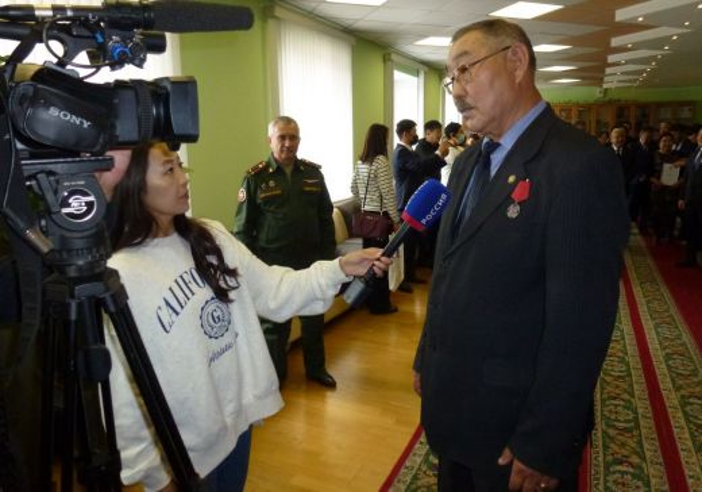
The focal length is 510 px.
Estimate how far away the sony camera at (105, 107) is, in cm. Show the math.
Edges: (9, 103), (198, 120)
True size ≈ 23.4 cm
Size in the image = √((198 − 9)² + (120 − 103)²) = 190 px
Depth = focal length × true size / size in the image = 510 × 23.4 / 190 = 62.8 cm
